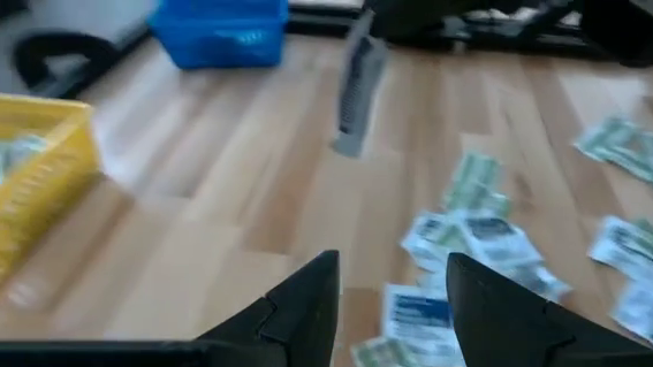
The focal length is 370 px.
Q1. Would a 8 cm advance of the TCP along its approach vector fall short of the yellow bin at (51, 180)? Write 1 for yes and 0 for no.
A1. 1

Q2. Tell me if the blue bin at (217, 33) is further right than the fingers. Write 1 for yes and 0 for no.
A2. 0

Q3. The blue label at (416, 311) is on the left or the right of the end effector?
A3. right

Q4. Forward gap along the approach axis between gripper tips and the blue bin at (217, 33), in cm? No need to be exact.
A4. 37 cm

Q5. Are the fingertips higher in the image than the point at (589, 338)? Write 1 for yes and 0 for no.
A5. 1

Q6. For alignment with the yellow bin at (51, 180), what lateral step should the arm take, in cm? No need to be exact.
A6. left by 24 cm

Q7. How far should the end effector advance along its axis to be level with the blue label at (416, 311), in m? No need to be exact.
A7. 0.11 m

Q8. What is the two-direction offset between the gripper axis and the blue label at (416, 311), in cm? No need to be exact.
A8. right by 2 cm, then down by 9 cm

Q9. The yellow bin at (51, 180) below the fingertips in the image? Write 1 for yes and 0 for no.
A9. 0

